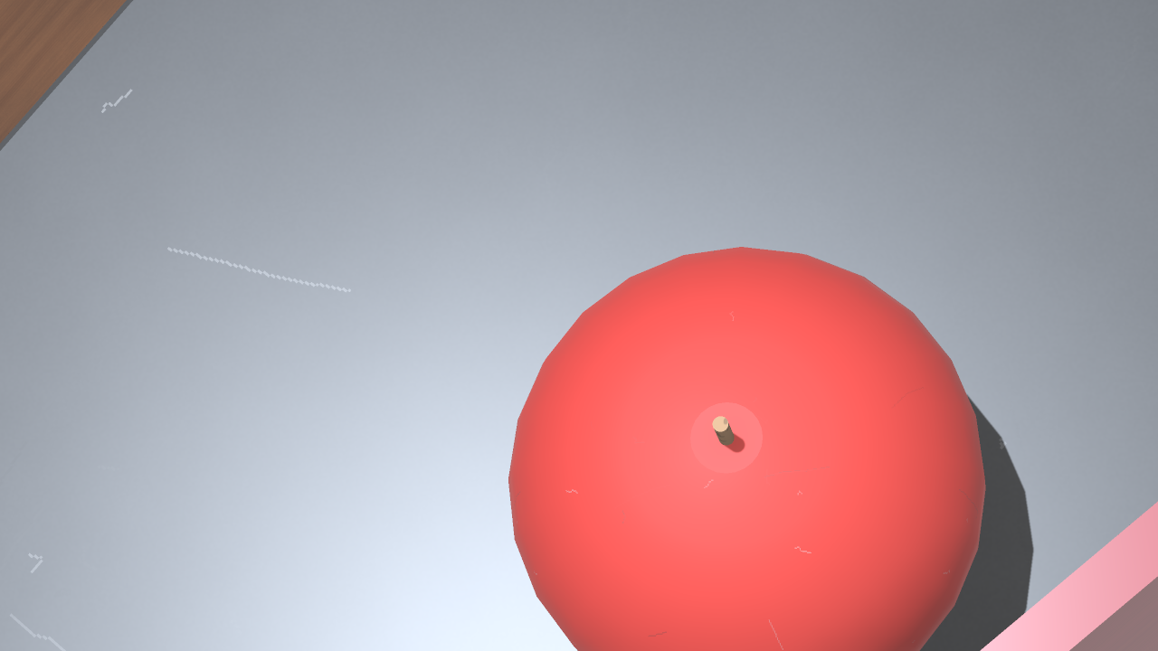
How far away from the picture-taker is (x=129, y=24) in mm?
650

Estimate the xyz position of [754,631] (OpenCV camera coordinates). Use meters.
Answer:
(0.028, 0.049, 0.540)

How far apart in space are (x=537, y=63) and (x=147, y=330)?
3.50 inches

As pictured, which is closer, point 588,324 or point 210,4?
point 588,324

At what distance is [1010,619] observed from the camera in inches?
23.57

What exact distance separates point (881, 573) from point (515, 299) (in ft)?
0.37

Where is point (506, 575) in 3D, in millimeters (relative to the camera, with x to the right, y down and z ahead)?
(-13, 46, 613)

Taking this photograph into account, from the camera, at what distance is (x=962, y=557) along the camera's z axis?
55.7cm

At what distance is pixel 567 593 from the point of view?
1.817ft

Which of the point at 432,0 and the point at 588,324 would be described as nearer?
the point at 588,324

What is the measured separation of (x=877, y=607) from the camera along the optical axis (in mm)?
543

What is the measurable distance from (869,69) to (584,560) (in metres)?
0.13

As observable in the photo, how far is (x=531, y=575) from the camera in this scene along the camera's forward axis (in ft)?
1.86

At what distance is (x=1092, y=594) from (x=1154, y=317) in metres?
0.24

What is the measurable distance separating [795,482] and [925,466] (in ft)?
0.08

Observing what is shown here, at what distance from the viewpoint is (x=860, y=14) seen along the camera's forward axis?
2.067 ft

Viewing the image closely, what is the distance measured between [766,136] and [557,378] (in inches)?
3.56

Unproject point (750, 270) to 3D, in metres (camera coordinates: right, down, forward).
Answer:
(0.028, -0.009, 0.556)

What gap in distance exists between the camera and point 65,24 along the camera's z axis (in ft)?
4.38

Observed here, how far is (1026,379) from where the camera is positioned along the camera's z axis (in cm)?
60.9
